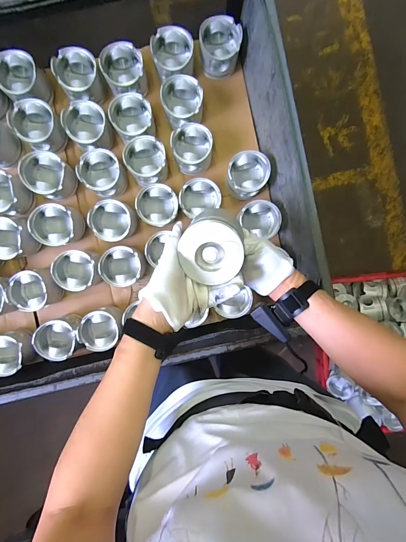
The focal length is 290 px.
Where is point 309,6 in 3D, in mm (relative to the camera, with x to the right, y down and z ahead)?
(441, -1100, 1211)

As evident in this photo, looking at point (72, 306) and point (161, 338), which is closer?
point (161, 338)

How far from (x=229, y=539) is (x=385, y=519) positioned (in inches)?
3.73

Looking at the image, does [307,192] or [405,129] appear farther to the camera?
[405,129]

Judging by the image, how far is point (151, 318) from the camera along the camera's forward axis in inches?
14.24

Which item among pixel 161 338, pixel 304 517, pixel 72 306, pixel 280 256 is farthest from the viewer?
pixel 72 306

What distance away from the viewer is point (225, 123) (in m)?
0.71

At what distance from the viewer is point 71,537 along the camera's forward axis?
0.26 m

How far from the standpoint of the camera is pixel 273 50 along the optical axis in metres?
0.55

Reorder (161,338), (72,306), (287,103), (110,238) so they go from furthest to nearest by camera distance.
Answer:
1. (72,306)
2. (110,238)
3. (287,103)
4. (161,338)

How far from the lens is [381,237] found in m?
1.25

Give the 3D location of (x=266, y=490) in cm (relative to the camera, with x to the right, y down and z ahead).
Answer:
(4.6, 15.8, 21.0)

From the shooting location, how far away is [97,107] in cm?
64.4

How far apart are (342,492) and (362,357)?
20.3 cm

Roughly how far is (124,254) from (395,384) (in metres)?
0.55

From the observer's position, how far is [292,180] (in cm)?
60.3

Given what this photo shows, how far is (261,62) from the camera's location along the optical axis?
1.995 feet

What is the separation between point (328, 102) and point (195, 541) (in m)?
1.45

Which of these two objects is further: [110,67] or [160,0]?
[160,0]

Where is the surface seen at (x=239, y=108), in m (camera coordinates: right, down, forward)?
(0.089, -0.398, 0.714)

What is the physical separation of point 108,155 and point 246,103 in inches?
14.14

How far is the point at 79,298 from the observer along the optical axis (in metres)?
0.72

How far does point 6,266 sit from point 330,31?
1.51m
